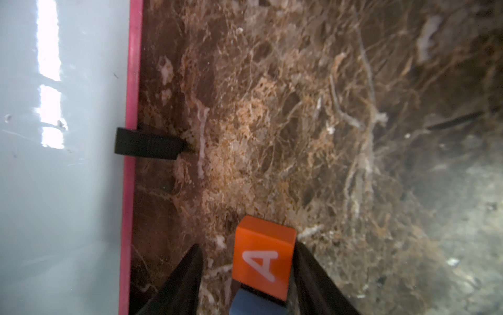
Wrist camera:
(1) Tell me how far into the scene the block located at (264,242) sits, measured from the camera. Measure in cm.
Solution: approximately 8.7 centimeters
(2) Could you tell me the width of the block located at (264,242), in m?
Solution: approximately 0.030 meters
